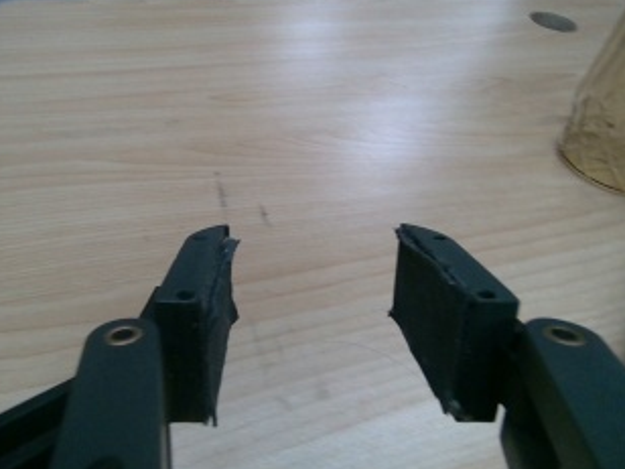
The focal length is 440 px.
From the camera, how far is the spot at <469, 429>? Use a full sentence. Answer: The z-distance from the camera to the spot at <469, 429> is 7.2 inches.
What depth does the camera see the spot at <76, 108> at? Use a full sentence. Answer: The spot at <76, 108> is at a depth of 10.9 inches.
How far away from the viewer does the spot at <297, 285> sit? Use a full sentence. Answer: The camera is separated from the spot at <297, 285> by 8.4 inches.
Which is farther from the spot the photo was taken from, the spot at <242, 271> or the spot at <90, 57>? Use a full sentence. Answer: In this photo, of the spot at <242, 271> and the spot at <90, 57>, the more distant one is the spot at <90, 57>.
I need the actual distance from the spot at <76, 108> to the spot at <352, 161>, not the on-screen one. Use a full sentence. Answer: A straight line from the spot at <76, 108> to the spot at <352, 161> would be 7.3 inches long.
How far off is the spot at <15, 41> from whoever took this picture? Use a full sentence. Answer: Seen from the camera, the spot at <15, 41> lies at a depth of 12.6 inches.
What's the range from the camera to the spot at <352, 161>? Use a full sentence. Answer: The spot at <352, 161> sits 11.2 inches from the camera.
